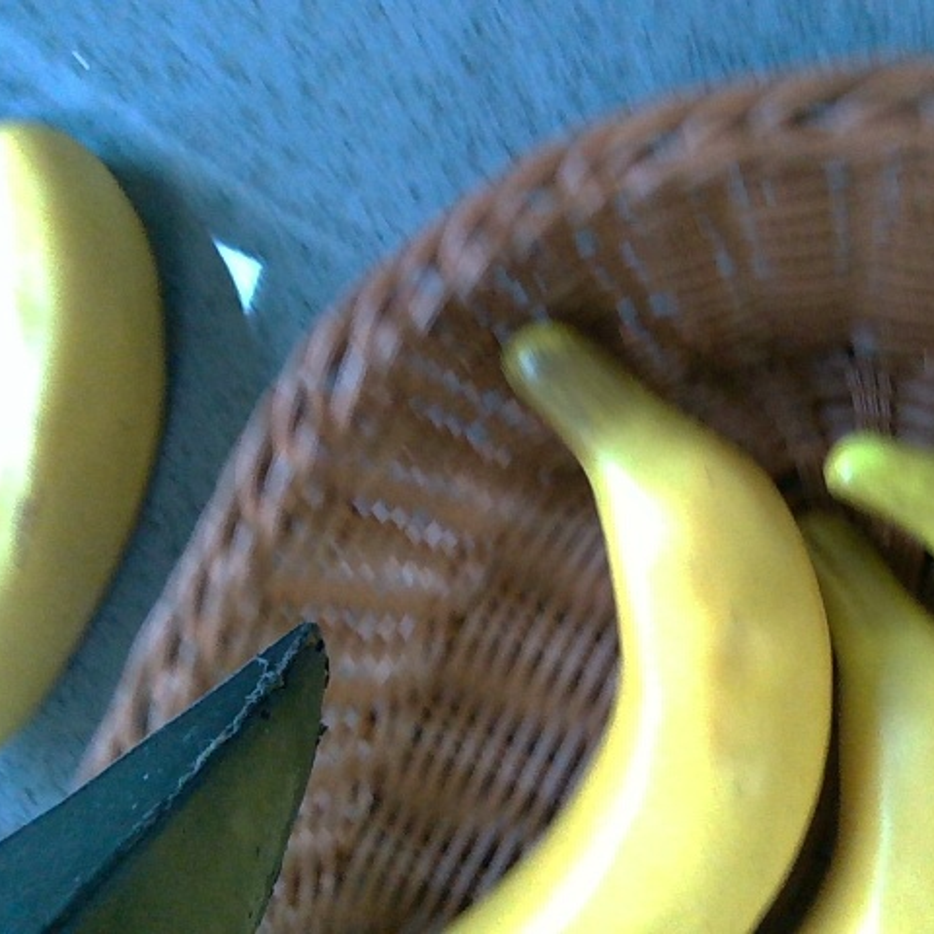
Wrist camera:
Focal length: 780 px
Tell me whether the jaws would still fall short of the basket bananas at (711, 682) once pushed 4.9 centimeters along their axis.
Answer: nope
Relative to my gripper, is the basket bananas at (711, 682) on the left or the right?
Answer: right
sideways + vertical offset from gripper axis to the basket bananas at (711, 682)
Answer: 1.3 centimeters to the right and 2.5 centimeters down
